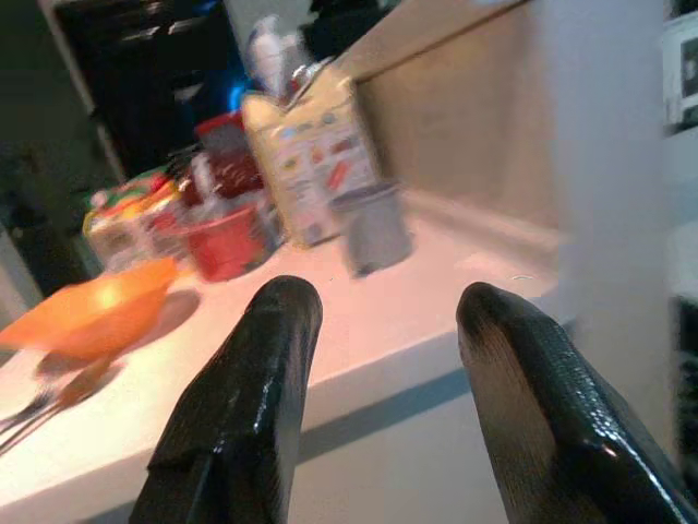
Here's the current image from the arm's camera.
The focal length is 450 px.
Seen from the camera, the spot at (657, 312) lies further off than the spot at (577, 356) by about 30.0 centimeters.
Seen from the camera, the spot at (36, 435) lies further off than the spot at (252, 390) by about 29.2 centimeters.
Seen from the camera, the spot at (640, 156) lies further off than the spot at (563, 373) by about 25.5 centimeters.
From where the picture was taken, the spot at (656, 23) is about 29.4 centimeters away.
